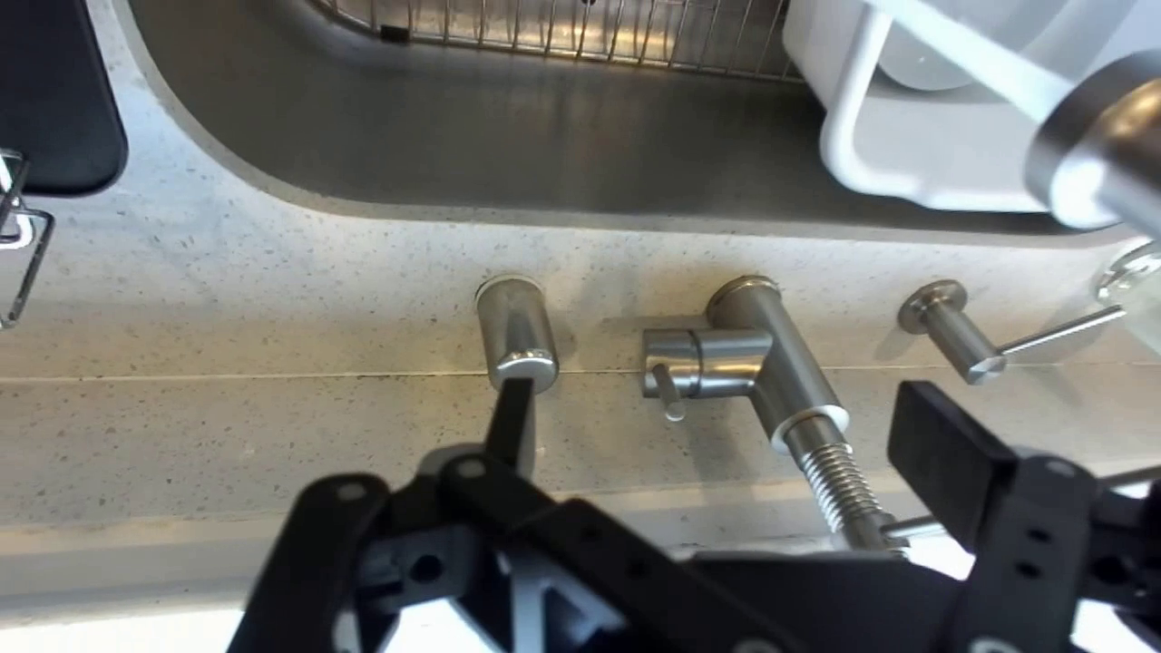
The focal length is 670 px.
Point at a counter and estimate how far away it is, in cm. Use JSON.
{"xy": [273, 298], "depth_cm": 39.9}
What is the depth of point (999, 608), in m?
0.08
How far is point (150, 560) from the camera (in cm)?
34.4
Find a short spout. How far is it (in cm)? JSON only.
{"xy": [960, 336], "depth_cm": 48.4}
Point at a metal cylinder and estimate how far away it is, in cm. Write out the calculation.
Position in the image: (516, 330)
Opposite edges: (482, 341), (551, 329)
Span in pixels = √((551 - 482)² + (341 - 329)²) = 70 px
True span ≈ 4.2 cm
Depth = focal length × true span / span in pixels = 670 × 4.2 / 70 = 40.2 cm
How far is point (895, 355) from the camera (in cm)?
55.5
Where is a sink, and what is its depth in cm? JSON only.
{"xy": [545, 137], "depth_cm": 47.4}
